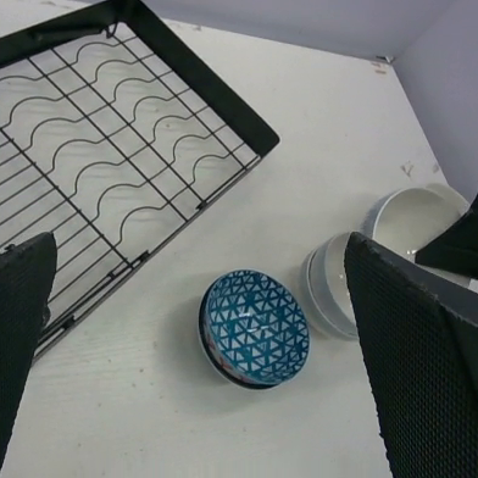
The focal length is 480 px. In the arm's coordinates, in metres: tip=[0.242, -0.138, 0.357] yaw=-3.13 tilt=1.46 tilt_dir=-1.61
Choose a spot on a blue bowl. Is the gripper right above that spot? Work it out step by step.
Blue bowl: pixel (253, 320)
Going straight down, the gripper lands at: (42, 425)
Gap right in the picture ≈ 0.193 m
Gap up in the picture ≈ 0.111 m
Picture right, in the arm's axes = (cos(yaw), sin(yaw)) = (cos(-3.13), sin(-3.13)) = (-1.000, -0.012)
Picture up, in the arm's axes = (-sin(yaw), cos(yaw)) = (0.012, -1.000)
Move = gap right × picture right + gap up × picture up = 0.193 × (-1.000, -0.012) + 0.111 × (0.012, -1.000) = (-0.192, -0.113) m
New position = tip + move = (0.242, -0.138) + (-0.192, -0.113) = (0.050, -0.251) m
Distance to move = √((-0.192)² + (-0.113)²) = 0.223 m
Lined up (within 0.02 m)? 0.223 ≥ 0.02, so no
